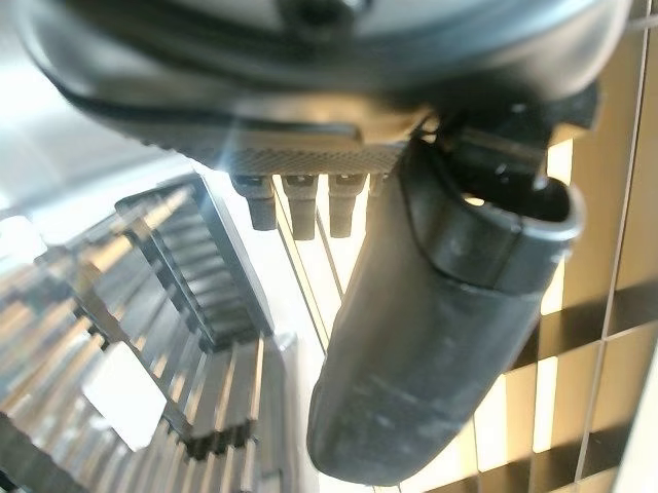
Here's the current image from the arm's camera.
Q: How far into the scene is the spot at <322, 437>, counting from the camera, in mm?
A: The depth is 83 mm.
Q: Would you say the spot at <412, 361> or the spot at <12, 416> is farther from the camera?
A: The spot at <12, 416>, by depth.
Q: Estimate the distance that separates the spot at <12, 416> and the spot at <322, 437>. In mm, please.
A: Estimated: 166 mm.
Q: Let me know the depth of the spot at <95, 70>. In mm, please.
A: Its depth is about 46 mm.
